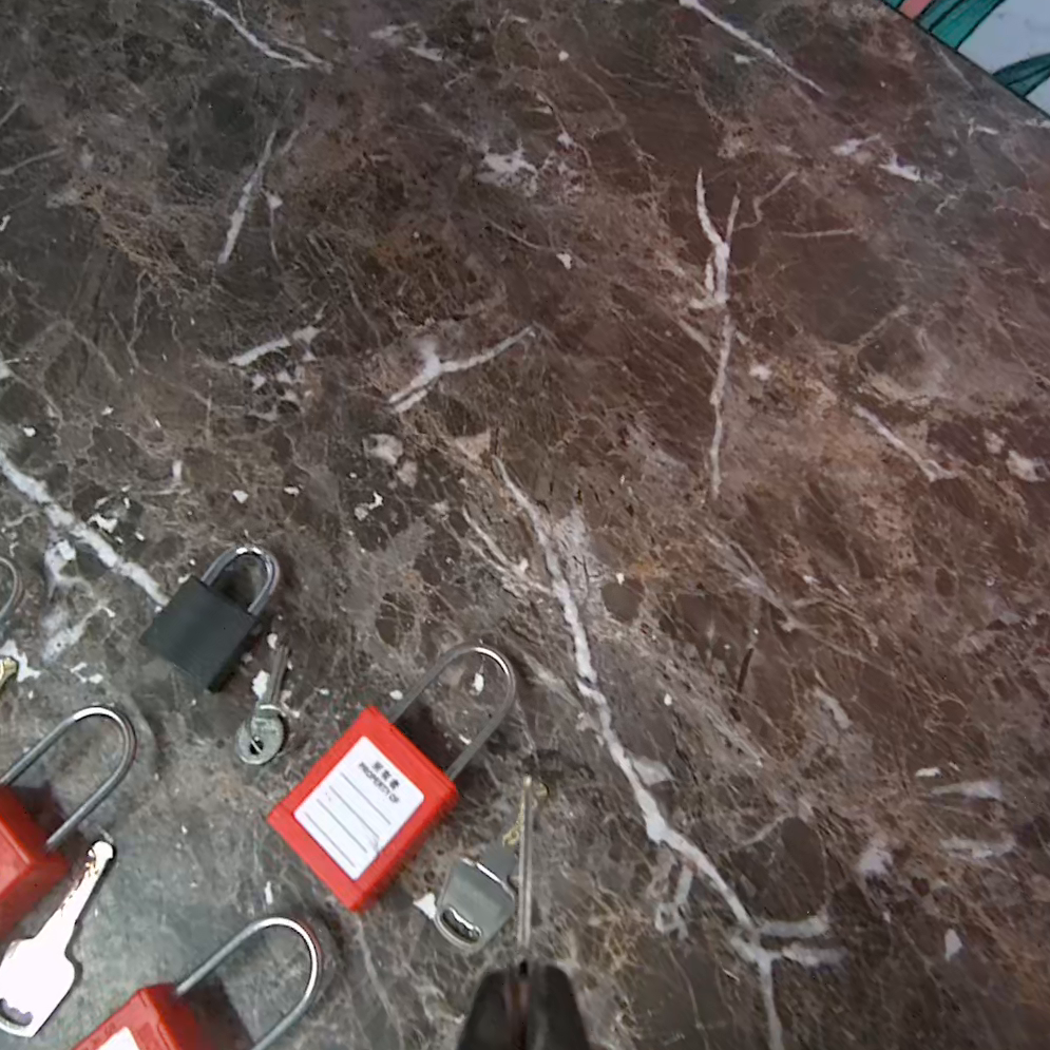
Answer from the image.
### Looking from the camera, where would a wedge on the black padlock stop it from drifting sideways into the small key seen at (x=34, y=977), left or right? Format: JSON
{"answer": "left"}

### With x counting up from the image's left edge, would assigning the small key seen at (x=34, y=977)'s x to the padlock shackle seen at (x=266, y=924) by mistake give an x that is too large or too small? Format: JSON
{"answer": "too small"}

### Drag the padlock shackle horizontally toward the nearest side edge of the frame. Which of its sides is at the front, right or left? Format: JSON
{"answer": "left"}

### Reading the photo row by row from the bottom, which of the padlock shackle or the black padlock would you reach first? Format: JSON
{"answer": "the padlock shackle"}

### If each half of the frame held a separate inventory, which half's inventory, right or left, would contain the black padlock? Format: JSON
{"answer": "left"}

